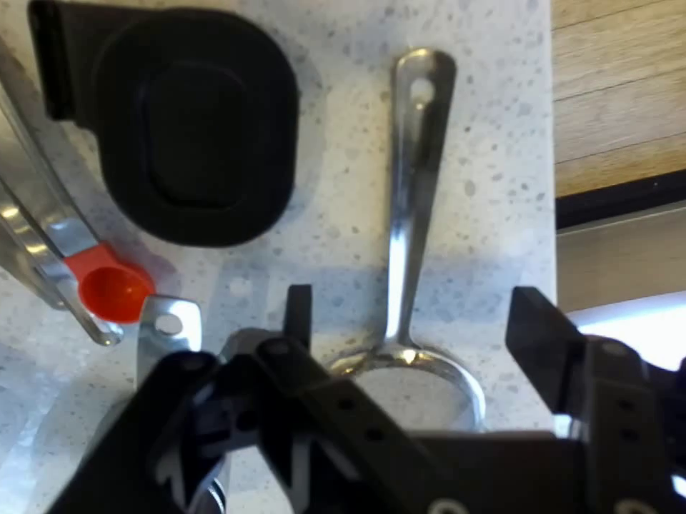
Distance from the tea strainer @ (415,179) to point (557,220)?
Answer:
116.8cm.
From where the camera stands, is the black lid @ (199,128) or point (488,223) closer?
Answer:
The black lid @ (199,128).
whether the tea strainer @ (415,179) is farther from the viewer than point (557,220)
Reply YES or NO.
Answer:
NO.
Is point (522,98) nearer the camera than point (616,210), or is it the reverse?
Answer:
Point (522,98).
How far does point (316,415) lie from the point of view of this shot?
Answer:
9.1cm.
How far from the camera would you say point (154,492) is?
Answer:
8.0cm.
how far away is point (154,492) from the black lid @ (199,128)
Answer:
8.9cm.
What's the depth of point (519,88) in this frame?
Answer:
14.9cm.
